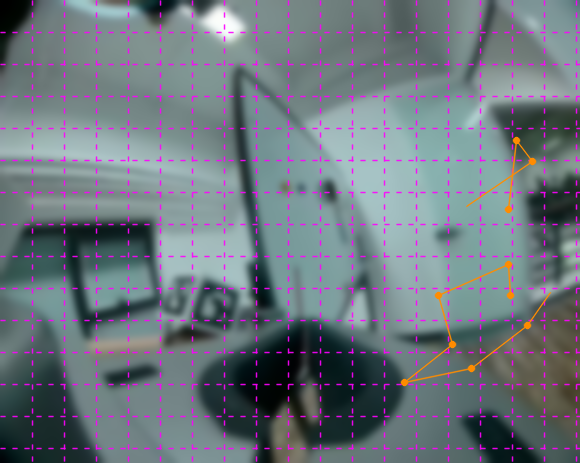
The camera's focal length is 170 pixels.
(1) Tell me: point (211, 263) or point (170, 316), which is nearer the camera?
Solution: point (170, 316)
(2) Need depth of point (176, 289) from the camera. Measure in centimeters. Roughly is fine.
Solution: 19 centimeters
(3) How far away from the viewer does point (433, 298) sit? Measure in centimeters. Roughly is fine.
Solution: 106 centimeters
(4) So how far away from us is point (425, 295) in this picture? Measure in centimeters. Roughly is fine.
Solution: 110 centimeters
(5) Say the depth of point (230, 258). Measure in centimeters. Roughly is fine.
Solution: 231 centimeters
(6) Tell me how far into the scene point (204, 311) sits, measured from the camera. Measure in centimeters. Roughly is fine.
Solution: 17 centimeters
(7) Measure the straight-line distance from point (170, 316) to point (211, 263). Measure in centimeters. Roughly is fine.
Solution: 210 centimeters
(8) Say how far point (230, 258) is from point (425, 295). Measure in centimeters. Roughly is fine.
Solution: 234 centimeters
